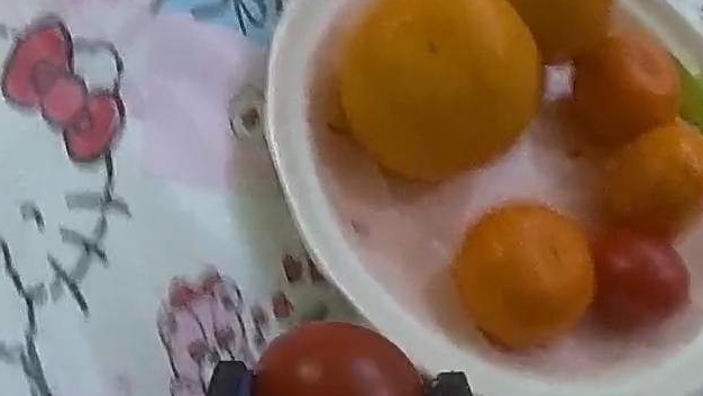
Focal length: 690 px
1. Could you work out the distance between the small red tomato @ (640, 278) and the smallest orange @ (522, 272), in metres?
They're about 0.048 m apart.
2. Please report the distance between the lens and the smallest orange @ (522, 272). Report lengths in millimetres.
Approximately 192 mm.
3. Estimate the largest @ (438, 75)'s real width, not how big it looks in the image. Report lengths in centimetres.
Just about 6.4 cm.
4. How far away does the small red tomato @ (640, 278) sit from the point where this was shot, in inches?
It's 8.2 in away.
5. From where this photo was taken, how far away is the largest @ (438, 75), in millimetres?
194 mm, roughly.
